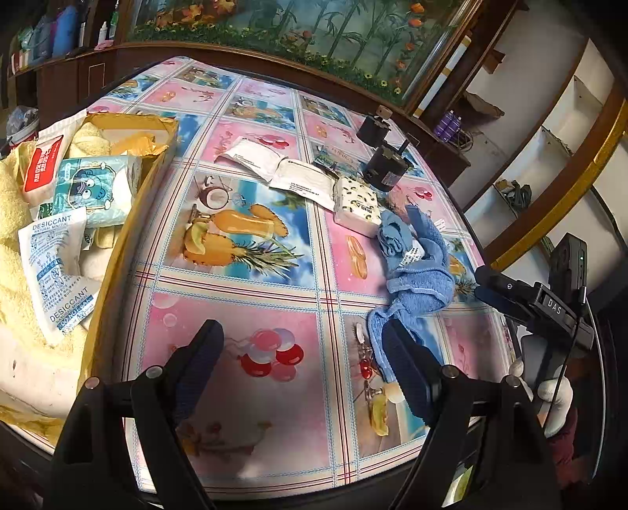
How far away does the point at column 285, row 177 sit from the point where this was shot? 0.270 metres
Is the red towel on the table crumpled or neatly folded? The towel on the table is blue, and it's crumpled.
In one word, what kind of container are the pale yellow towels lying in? Box
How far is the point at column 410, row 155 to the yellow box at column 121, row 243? 0.596 metres
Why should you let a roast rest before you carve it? Resting helps the meat hold on to its juices, so less runs out when it is cut.
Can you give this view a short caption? A table with a fruit-patterned cover holds a crumpled blue cloth, small white packets and an open box of towels.
